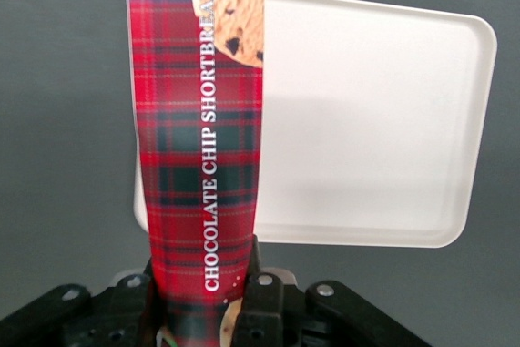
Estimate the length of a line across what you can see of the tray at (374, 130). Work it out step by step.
Physical span ≈ 27.8 cm
Edge pixels: (371, 245), (381, 3)
Apparent span = √((381 - 371)² + (245 - 3)²) = 242 px
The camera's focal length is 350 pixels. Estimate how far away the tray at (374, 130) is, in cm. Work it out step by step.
Distance from the camera = focal length × physical span / apparent span = 350 × 27.8 / 242 = 40.2 cm
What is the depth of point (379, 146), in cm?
40.5
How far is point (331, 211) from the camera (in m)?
0.409
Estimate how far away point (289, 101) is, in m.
0.388
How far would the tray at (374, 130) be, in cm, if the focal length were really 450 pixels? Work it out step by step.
Distance from the camera = focal length × physical span / apparent span = 450 × 27.8 / 242 = 51.7 cm
